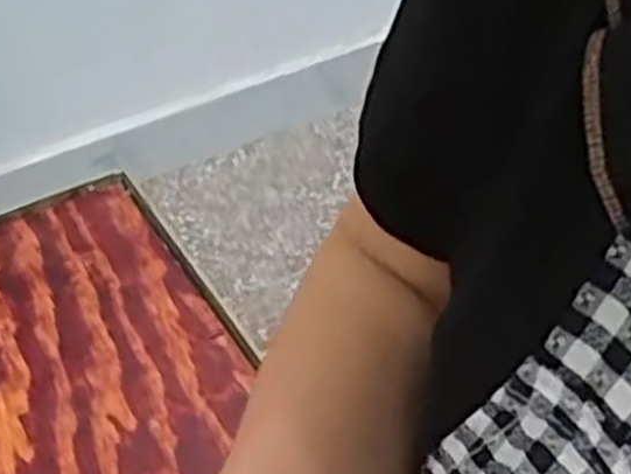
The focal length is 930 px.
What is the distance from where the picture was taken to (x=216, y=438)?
44.5cm

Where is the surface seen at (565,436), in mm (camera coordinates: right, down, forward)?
(59, 48, 235)

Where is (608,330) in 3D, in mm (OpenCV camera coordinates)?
(65, 22, 227)

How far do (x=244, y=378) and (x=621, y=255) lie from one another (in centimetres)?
28.5

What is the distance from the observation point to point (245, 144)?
1.55m

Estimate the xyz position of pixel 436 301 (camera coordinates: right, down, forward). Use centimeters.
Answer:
(4.4, 2.5, 36.5)

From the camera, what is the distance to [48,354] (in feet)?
1.59

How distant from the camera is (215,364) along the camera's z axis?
1.593ft

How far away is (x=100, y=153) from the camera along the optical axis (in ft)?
4.60

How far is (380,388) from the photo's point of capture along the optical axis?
1.170ft

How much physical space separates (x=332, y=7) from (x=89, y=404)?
1165 mm

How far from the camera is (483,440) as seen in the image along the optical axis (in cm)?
25.5

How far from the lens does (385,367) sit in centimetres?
35.9

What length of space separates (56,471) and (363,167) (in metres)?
0.21

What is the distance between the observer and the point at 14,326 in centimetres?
49.1

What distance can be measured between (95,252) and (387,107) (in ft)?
0.77
